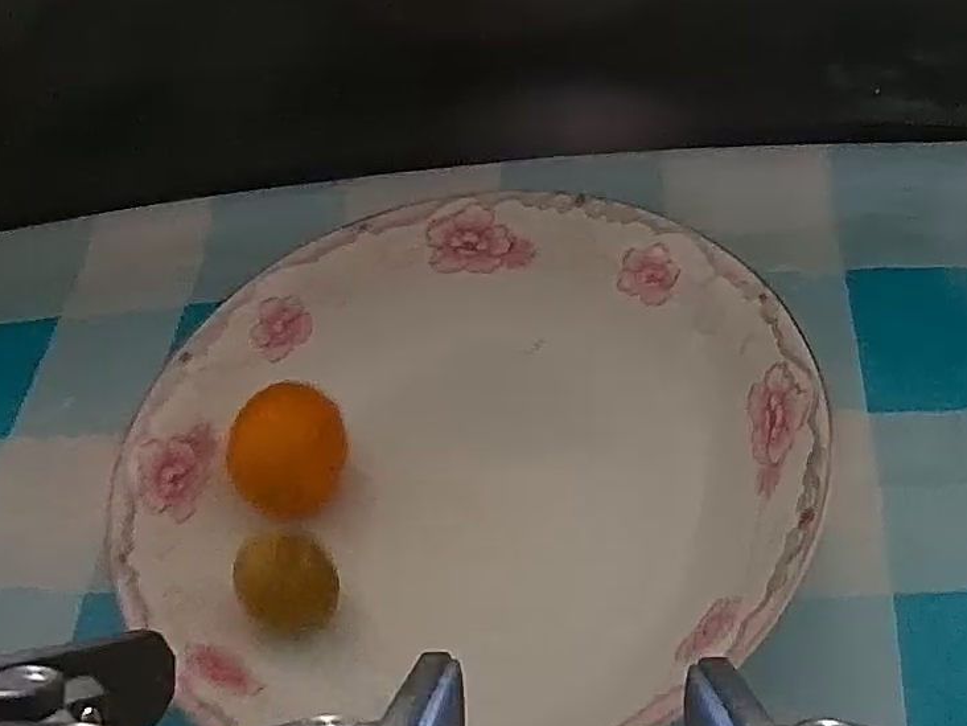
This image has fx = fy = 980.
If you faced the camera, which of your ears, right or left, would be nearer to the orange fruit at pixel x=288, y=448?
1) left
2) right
2) right
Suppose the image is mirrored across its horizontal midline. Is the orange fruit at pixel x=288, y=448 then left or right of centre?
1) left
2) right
1) left
